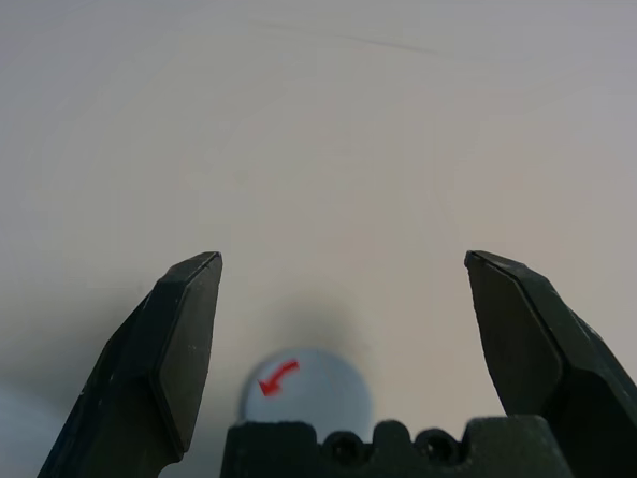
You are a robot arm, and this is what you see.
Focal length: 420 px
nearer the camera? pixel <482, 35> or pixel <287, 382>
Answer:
pixel <287, 382>
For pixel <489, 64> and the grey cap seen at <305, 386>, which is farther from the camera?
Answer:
pixel <489, 64>
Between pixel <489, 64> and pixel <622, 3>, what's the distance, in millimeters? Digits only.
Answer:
249
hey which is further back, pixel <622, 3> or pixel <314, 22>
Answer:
pixel <622, 3>
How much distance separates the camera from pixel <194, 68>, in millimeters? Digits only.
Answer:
325
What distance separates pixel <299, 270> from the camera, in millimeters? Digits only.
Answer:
205
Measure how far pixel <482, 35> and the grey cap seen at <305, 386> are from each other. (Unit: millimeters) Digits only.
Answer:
372
